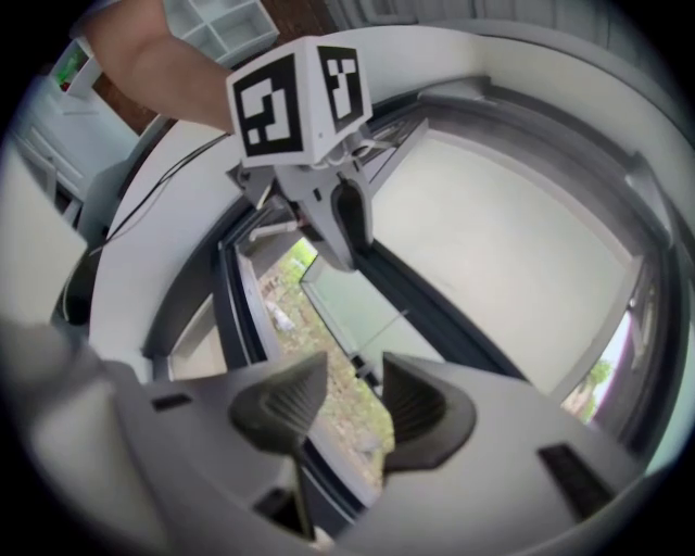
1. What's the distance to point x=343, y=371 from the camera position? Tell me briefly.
Point x=343, y=371 is at a depth of 152.2 cm.
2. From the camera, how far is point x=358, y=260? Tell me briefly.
Point x=358, y=260 is at a depth of 19.5 cm.
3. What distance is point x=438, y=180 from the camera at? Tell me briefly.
Point x=438, y=180 has a depth from the camera of 42.2 cm.
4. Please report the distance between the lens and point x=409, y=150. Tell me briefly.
Point x=409, y=150 appears at a camera distance of 48.0 cm.
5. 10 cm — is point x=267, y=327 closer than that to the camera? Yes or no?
No.
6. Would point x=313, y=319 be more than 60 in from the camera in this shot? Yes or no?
Yes.
